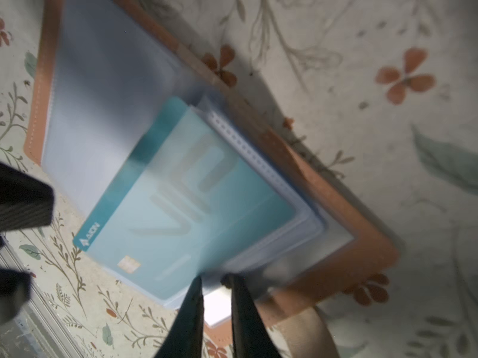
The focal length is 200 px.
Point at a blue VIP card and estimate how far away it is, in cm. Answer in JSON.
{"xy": [186, 206], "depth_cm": 7.8}
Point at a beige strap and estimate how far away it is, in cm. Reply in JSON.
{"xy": [303, 330], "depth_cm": 8.7}
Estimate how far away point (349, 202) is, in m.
0.070
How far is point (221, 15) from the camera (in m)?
0.067
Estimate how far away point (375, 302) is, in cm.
7.7
